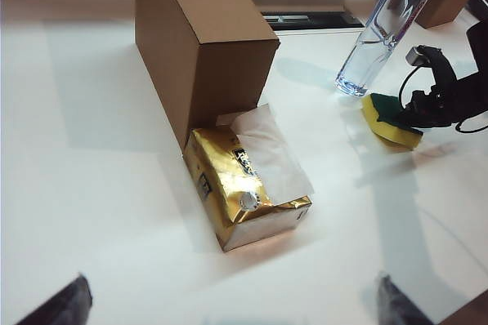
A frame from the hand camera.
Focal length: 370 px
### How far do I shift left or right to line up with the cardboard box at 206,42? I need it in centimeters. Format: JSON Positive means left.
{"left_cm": 5.3}

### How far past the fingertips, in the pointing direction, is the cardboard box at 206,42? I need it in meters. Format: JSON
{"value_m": 0.291}

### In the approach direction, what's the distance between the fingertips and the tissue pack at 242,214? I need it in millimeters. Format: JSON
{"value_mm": 231}

